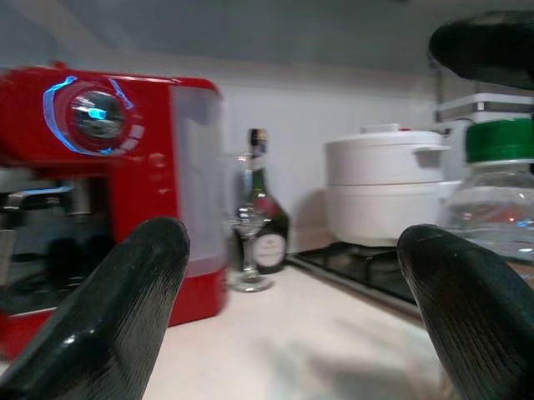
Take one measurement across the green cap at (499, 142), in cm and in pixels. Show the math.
Physical size ~ 1.9 cm
Endpoints: (498, 120), (500, 160)
Apparent size = sqrt((500 - 498)**2 + (160 - 120)**2) = 40 px
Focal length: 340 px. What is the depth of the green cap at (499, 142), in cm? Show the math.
Depth = focal length * physical size / apparent size = 340 * 1.9 / 40 = 16.1 cm
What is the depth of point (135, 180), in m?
0.362
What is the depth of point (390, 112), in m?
0.819
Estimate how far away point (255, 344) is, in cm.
33.1
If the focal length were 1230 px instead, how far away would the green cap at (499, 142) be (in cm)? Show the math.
Depth = focal length * physical size / apparent size = 1230 * 1.9 / 40 = 58.4 cm
